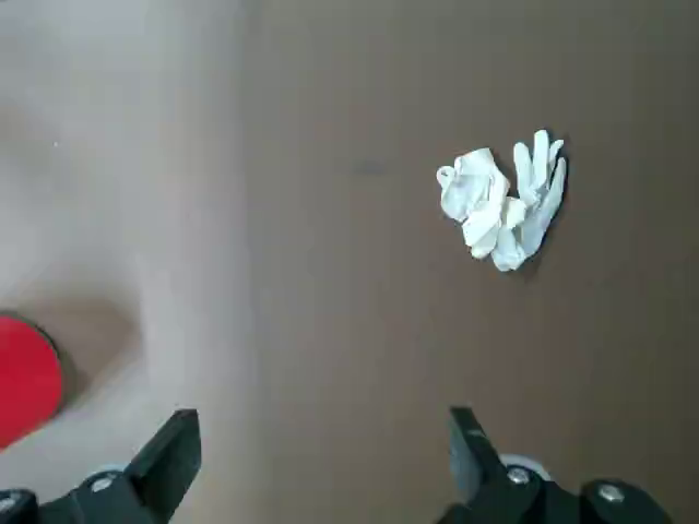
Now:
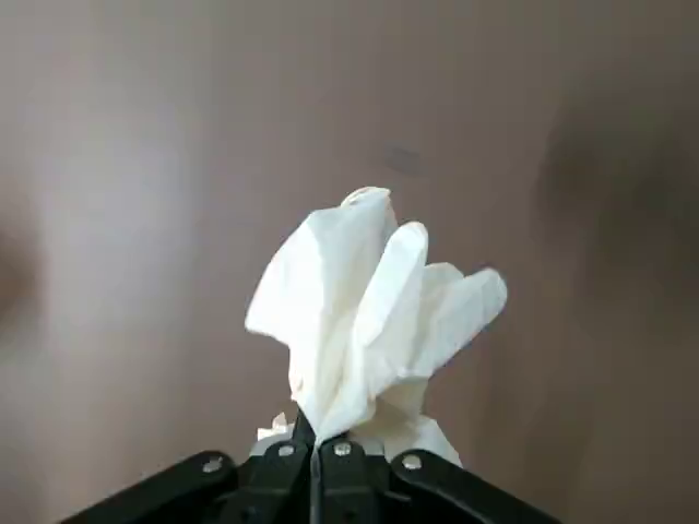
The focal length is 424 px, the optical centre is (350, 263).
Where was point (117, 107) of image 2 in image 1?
[176, 184]
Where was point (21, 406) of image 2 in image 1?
[130, 433]
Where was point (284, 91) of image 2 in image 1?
[282, 146]
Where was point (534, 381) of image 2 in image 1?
[494, 285]
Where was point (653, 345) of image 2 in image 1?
[556, 237]
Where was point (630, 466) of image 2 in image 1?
[578, 326]
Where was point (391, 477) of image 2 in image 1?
on the gripper
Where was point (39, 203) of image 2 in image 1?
[130, 264]
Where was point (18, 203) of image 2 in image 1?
[114, 269]
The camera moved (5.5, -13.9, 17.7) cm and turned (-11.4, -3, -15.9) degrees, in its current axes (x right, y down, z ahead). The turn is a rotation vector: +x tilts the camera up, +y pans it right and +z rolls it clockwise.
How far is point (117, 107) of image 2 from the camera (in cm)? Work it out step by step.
Match in image 1: (176, 184)
Lens distortion: small
Corrected for the turn = (176, 184) rotated by (11.4, 3, 15.9) degrees = (232, 50)
Disparity in x = 232 - 117 = 115 px
Pixels from centre = 232 - 350 = -118 px
Depth = (focal length · move right - pixels from centre · move ahead) / disparity = (424 · 5.5 - (-118) · 17.7) / 115 = (2332 - (-2088.6)) / 115 = 4420.6 / 115 = 38.4 cm
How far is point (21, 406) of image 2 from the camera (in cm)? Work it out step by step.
Match in image 1: (130, 433)
Lens distortion: small
Corrected for the turn = (130, 433) rotated by (11.4, 3, 15.9) degrees = (142, 281)
Disparity in y = 281 - 406 = -125 px
Pixels from centre = 281 - 263 = 18 px
Depth = (focal length · move down - pixels from centre · move ahead) / disparity = (424 · (-13.9) - 18 · 17.7) / (-125) = (-5893.6 - 318.6) / (-125) = -6212.2 / (-125) = 49.7 cm
